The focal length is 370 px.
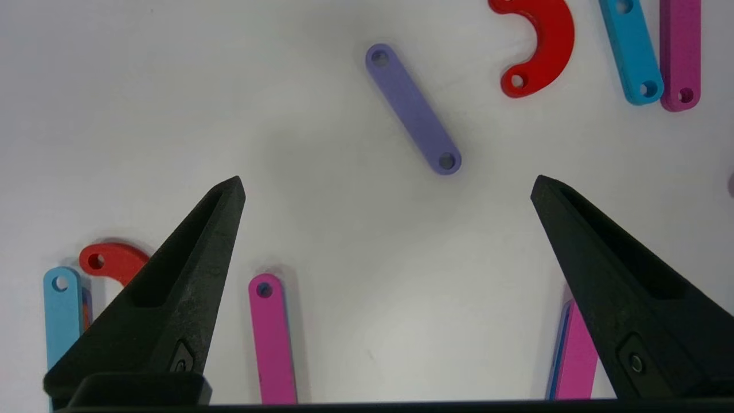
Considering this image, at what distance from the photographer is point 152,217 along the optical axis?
229 mm

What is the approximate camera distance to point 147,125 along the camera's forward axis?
0.747 feet

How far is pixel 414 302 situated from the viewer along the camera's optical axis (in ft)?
0.756

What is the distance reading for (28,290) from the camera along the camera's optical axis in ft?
0.758

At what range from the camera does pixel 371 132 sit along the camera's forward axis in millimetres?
227

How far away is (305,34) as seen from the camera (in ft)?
0.741

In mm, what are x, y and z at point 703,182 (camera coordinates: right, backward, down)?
(211, -227, -13)

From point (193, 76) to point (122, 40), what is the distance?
49mm

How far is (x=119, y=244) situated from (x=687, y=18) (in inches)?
14.42

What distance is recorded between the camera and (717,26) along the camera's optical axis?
0.225m

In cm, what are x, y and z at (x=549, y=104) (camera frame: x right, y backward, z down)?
(11.5, -22.6, -6.1)

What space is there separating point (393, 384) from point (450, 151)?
14.9 cm

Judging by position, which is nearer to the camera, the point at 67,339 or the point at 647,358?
the point at 647,358

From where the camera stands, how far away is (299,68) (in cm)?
22.6

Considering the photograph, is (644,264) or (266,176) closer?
(644,264)

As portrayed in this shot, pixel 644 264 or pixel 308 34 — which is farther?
pixel 308 34

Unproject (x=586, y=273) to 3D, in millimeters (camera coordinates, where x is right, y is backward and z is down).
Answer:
(56, -93, 18)

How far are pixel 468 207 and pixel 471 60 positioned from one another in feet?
0.295

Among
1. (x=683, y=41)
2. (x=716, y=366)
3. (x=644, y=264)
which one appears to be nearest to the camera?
(x=716, y=366)

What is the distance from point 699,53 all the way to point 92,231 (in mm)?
384

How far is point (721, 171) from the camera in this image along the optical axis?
22.7cm

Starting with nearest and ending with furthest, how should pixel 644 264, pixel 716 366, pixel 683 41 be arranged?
pixel 716 366
pixel 644 264
pixel 683 41

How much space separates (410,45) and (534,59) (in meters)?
0.074
